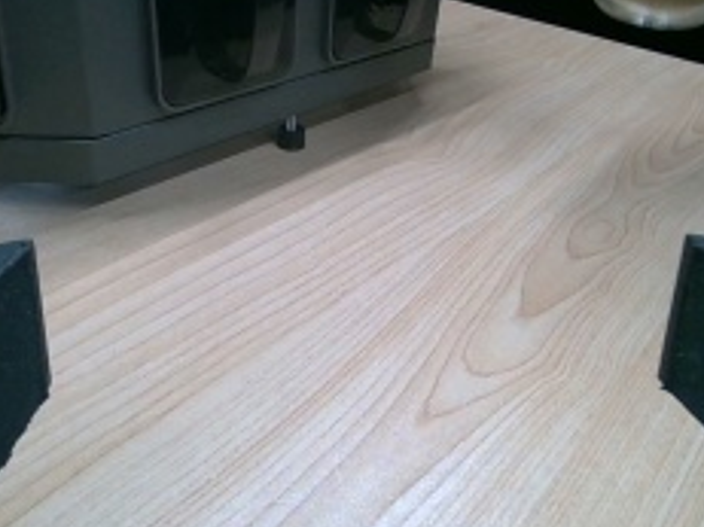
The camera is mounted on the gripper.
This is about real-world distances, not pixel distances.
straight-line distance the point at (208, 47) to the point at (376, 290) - 13.3cm
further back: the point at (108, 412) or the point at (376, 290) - the point at (376, 290)
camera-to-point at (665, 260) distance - 32.9cm
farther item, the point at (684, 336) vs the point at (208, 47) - the point at (208, 47)
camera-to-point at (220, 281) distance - 26.5cm
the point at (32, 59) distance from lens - 24.7cm
